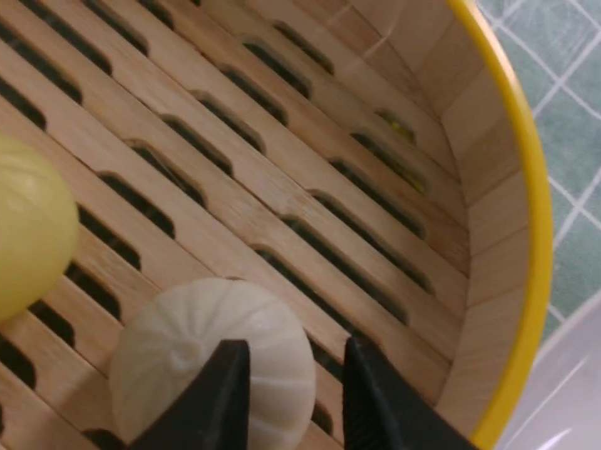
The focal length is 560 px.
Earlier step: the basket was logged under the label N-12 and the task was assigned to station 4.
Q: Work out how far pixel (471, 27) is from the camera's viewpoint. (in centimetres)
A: Measured from the camera, pixel (471, 27) is 18.8 centimetres away.
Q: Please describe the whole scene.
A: The camera looks down into a round wooden basket with a slatted base and a yellow rim. A pale, rounded bun-like item and a yellow one rest on the slats, and two dark gripper fingers reach in from the bottom edge. Outside the basket there is a grey-green surface with a pale grid pattern and part of a smooth whitish object.
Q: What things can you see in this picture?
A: A slatted wooden basket, a pale bun-like item, a yellow bun-like item, dark gripper fingers, a grid-patterned surface and part of a whitish object.
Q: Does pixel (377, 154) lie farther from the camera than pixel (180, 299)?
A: yes
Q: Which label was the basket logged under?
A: N-12
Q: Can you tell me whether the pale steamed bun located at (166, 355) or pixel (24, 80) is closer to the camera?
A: Of the pale steamed bun located at (166, 355) and pixel (24, 80), the lower depth value goes to the pale steamed bun located at (166, 355).
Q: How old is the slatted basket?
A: The photo can't show the basket's age, so I can't tell.
